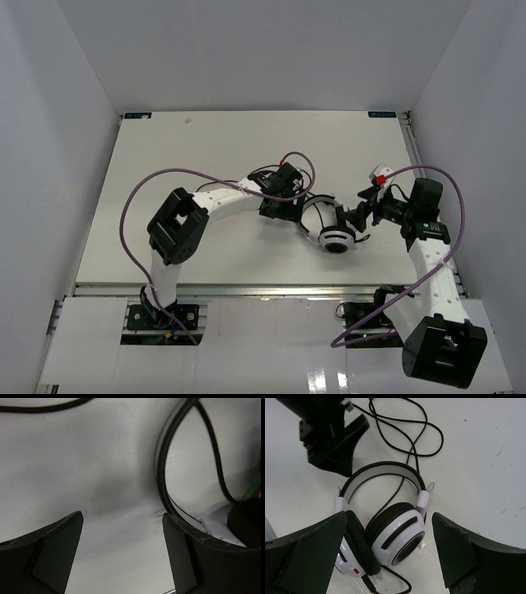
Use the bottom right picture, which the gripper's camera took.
how far in front of the tool tip is the ear cups at column 394, row 534, along the approach
1.1 cm ahead.

Are you pointing at the ear cups at column 394, row 534 closely enough that the miss is under 2.8 cm? Return a boolean.
false

How far forward, along the gripper's axis, is the headband at column 383, row 470 from the tips of the jaws?
The headband at column 383, row 470 is 16.3 cm ahead.

You're trying to reach the headband at column 383, row 470. Move left or right?
My answer: left.

